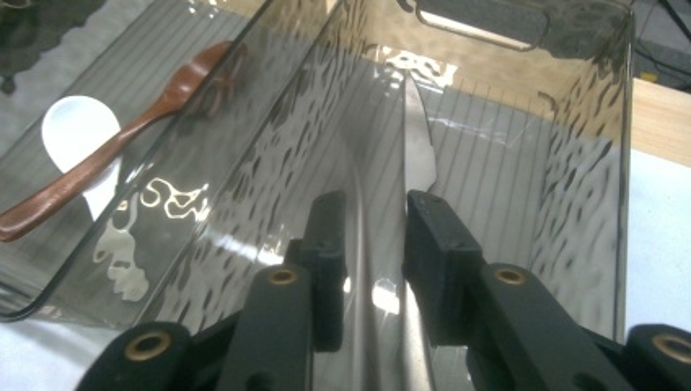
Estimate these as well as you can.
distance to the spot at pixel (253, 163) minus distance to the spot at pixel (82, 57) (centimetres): -10.1
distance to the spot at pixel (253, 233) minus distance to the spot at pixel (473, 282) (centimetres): 11.7
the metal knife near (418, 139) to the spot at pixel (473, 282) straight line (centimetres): 17.6
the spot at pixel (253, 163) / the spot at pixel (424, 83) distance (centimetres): 16.0
